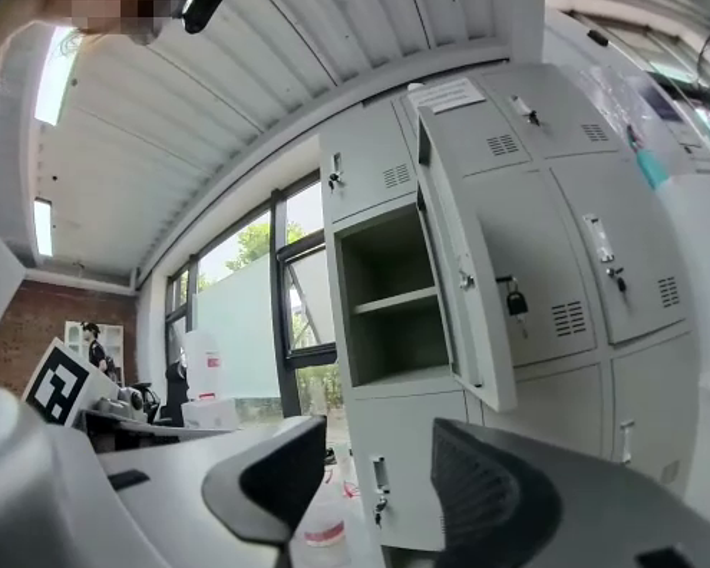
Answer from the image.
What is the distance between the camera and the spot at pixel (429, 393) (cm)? Approximately 40.0 cm.
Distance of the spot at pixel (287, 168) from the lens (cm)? Somewhere near 175.7 cm.
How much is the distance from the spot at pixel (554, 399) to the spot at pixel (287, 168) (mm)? Straight line: 2130 mm.
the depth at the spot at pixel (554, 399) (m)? 0.279 m or so.
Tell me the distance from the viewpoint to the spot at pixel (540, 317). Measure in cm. Depth: 33.0 cm.
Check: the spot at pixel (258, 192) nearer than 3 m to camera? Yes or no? Yes.
